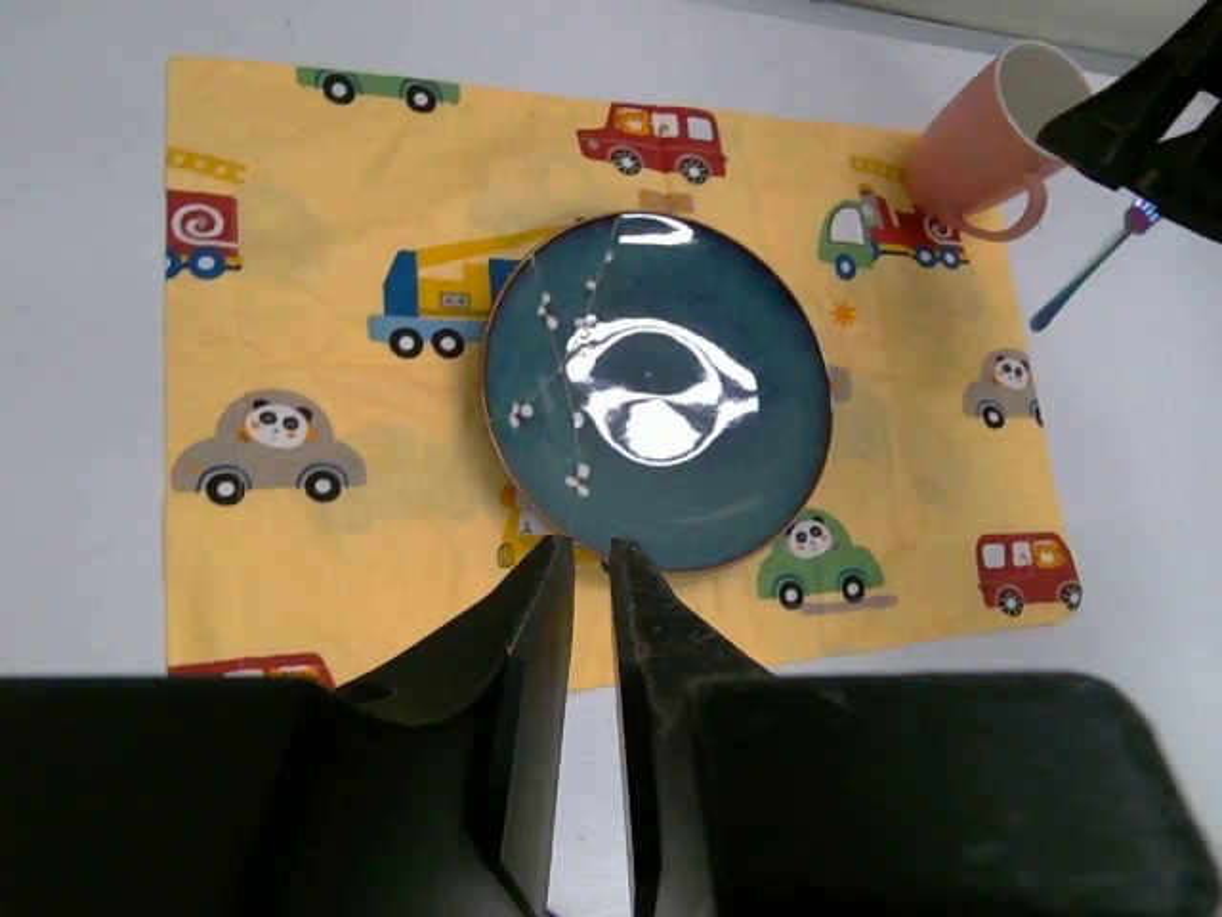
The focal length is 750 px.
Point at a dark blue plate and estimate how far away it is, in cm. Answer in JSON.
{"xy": [659, 392], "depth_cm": 44.4}
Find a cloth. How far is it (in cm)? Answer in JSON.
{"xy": [350, 211], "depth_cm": 41.5}
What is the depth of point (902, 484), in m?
0.491
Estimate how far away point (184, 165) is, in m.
0.393
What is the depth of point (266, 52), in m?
0.418
